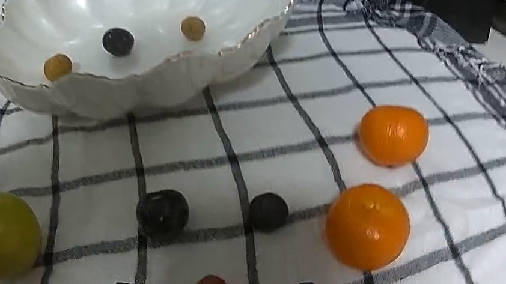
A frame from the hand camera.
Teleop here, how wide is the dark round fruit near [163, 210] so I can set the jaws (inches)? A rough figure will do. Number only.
1

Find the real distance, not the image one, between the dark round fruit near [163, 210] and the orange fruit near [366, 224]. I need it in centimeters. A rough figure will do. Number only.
10

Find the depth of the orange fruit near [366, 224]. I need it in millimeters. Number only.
166

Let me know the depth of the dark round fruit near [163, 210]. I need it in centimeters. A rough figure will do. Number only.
19

